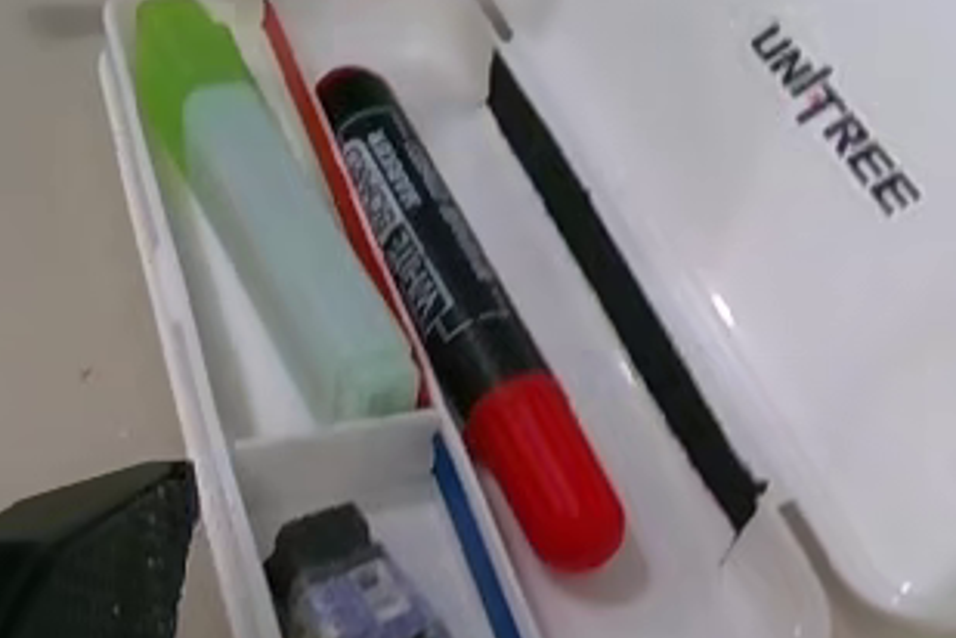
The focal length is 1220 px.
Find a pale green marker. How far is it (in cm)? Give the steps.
Location: (205, 113)
Edge pixels: (220, 238), (313, 183)
Size in pixels = √((313 - 220)² + (238 - 183)²) = 108 px
Physical size ≈ 2.1 cm
Depth = focal length × physical size / size in pixels = 1220 × 2.1 / 108 = 23.7 cm
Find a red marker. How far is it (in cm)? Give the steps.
Location: (515, 413)
Edge pixels: (422, 341), (505, 298)
Size in pixels = √((505 - 422)² + (341 - 298)²) = 93 px
Physical size ≈ 1.6 cm
Depth = focal length × physical size / size in pixels = 1220 × 1.6 / 93 = 21.0 cm
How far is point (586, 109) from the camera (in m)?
0.262
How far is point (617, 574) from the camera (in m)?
0.202
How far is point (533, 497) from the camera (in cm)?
19.6
